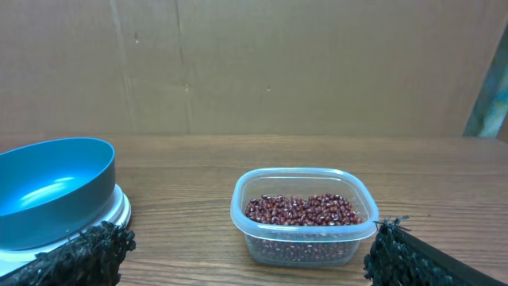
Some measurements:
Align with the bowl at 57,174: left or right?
left
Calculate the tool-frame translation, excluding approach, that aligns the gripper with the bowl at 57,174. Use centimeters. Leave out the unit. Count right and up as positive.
(-28.4, -12.6)
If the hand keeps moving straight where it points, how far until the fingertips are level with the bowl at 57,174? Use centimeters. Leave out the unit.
24.4
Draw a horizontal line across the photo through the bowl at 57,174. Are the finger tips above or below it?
below
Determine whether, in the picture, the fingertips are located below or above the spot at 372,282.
above
